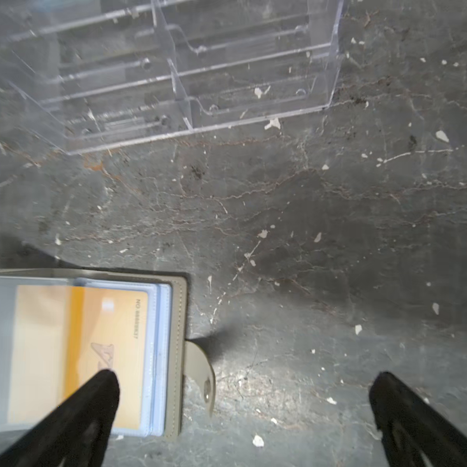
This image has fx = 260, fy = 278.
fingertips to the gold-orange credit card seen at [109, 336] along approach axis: 0.071 m.
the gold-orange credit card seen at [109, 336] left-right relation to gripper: Left.
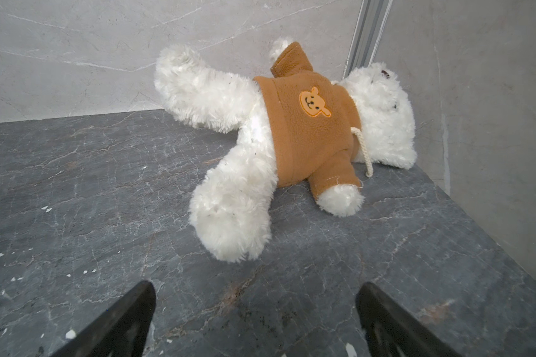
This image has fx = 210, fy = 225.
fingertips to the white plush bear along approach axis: 0.142 m.
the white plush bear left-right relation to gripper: Right.
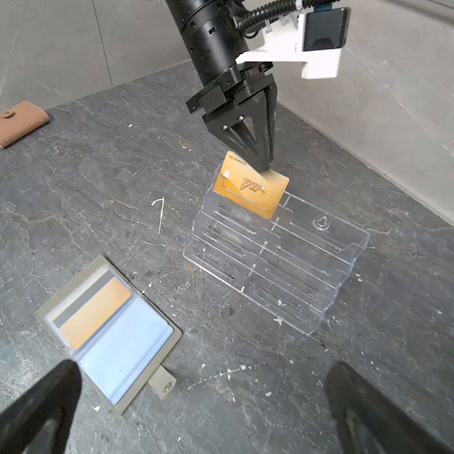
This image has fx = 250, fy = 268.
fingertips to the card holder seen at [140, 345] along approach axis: 0.151 m.
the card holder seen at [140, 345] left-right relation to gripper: Left.
